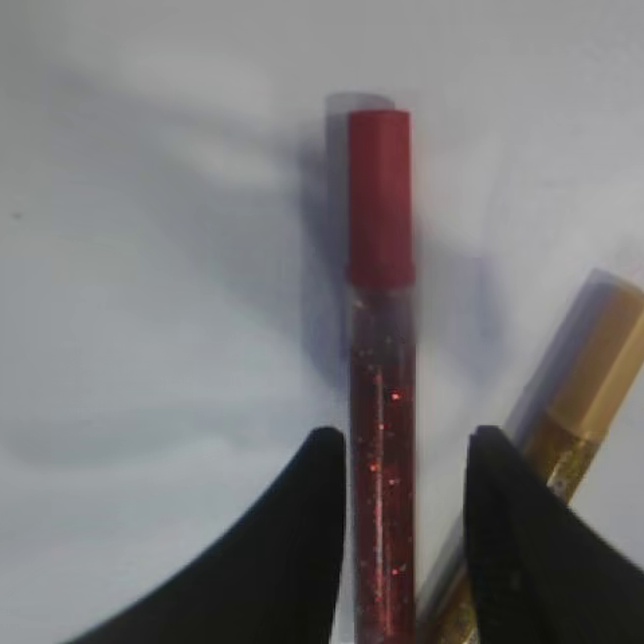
(1) If the image were rotated 90 degrees counterclockwise, would the red-capped colored glue pen at (381, 271) be above or below the gold glue pen at (569, 432)?
Solution: below
(2) To push the red-capped colored glue pen at (381, 271) away from the gold glue pen at (569, 432), which side of the red-capped colored glue pen at (381, 271) does my hand go on, left or right, from the camera's view?
Solution: right
